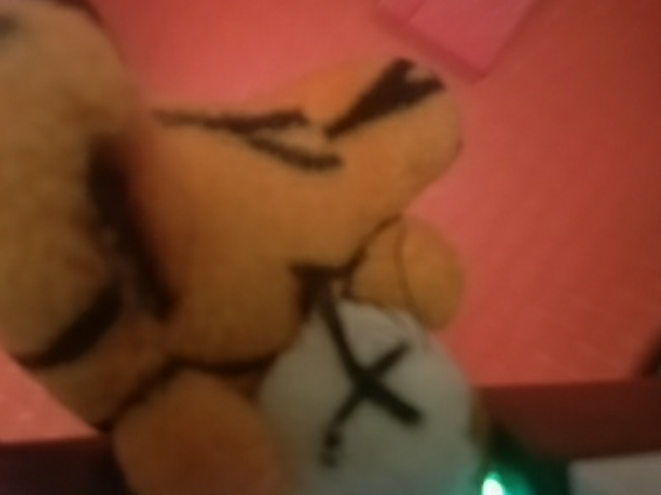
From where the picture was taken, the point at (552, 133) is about 13.1 centimeters away.
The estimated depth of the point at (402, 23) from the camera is 12.6 centimeters.
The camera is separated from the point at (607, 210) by 13.2 centimeters.
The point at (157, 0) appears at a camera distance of 12.2 centimeters.
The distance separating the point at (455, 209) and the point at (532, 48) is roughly 4.2 centimeters.
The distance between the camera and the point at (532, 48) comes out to 13.1 centimeters.
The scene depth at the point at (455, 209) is 12.7 centimeters.
